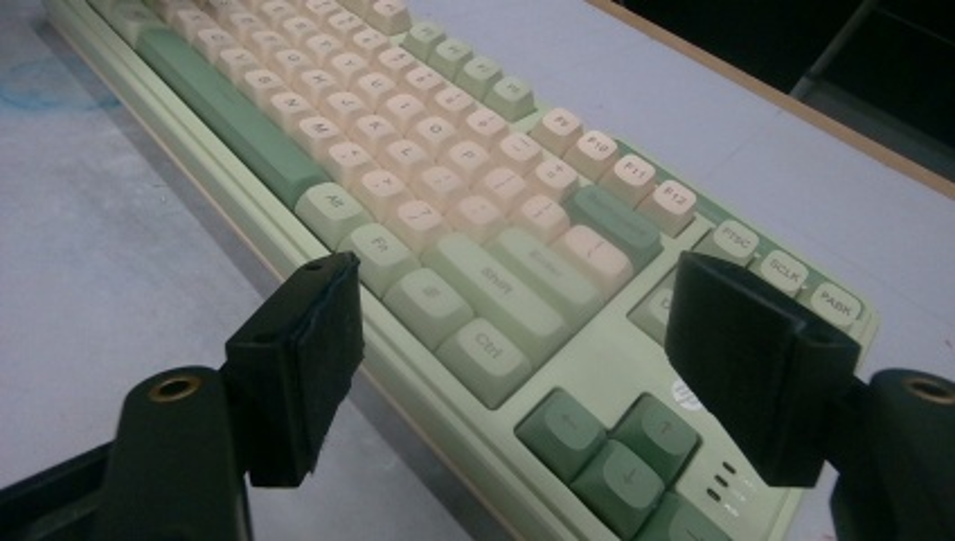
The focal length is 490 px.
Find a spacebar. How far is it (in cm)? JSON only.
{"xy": [251, 134], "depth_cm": 17.5}
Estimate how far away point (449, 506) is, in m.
0.13
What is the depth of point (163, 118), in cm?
18.5
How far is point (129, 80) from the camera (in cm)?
19.5
